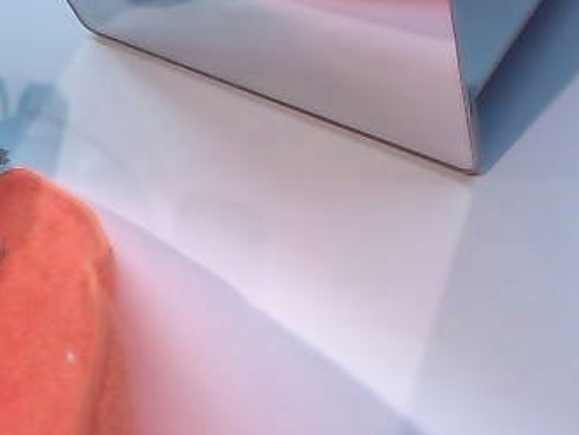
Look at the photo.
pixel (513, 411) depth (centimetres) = 21.9
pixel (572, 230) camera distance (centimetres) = 23.3
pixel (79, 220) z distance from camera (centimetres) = 31.1
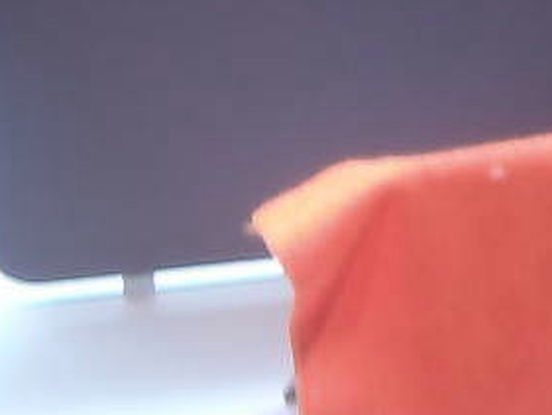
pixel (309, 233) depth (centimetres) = 33.0
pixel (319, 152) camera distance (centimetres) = 63.2
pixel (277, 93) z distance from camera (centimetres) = 60.4
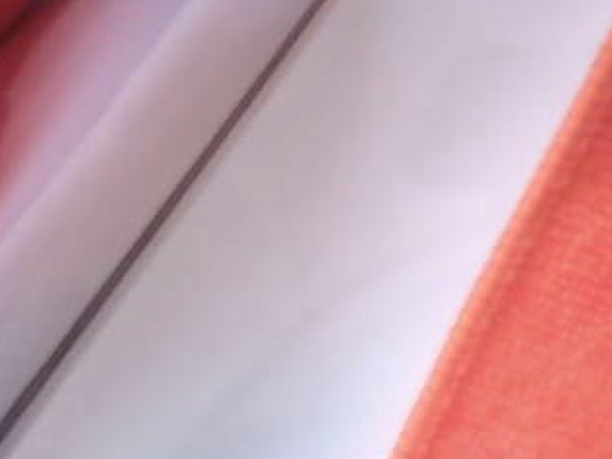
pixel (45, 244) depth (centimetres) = 15.8
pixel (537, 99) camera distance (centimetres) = 18.6
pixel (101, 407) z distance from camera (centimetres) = 15.9
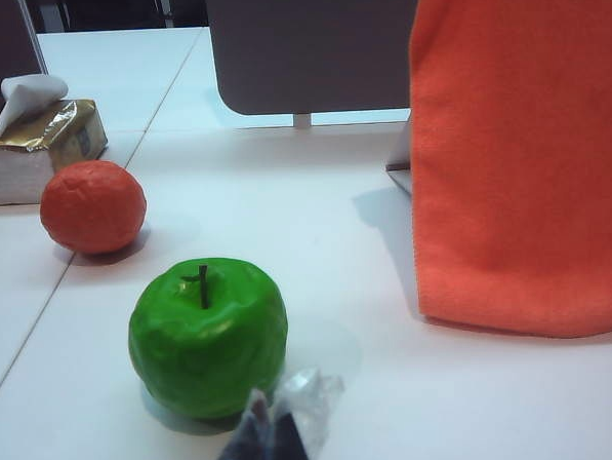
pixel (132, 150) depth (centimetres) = 55.8
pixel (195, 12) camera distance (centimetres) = 330.2
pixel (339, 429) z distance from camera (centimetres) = 24.0
